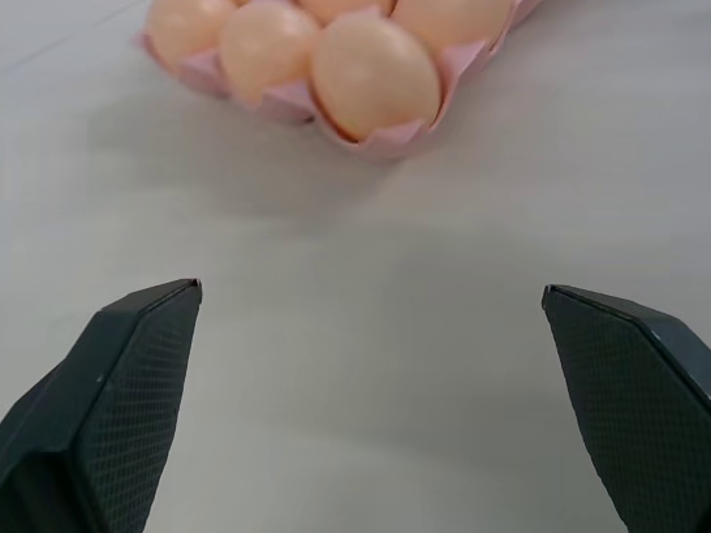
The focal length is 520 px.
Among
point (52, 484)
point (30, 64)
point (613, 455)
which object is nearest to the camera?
point (52, 484)

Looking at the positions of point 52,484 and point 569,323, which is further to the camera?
point 569,323

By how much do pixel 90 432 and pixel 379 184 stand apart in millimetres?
151

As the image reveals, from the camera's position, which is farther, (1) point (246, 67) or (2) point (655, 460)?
(1) point (246, 67)

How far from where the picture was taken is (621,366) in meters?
0.077

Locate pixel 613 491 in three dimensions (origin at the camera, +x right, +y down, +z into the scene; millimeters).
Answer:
(40, 35, 80)

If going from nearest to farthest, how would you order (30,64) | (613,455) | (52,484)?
1. (52,484)
2. (613,455)
3. (30,64)

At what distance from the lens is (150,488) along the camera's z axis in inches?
2.94

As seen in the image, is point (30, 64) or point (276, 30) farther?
point (30, 64)

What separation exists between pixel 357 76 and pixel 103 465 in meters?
0.146

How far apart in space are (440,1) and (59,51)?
0.229 metres

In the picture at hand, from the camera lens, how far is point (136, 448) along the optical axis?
69 mm

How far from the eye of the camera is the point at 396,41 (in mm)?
170

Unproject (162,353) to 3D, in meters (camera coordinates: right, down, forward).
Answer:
(-0.030, 0.014, 0.079)

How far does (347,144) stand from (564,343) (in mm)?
112

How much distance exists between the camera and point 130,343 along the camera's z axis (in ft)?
0.222

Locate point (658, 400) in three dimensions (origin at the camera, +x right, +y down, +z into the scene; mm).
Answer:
(40, 18, 69)

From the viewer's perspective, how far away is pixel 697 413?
0.205ft

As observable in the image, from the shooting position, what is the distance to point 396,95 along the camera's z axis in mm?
173

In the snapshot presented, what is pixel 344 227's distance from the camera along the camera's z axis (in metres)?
0.186

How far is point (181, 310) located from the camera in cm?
9.1

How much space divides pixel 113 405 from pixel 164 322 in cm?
2.0
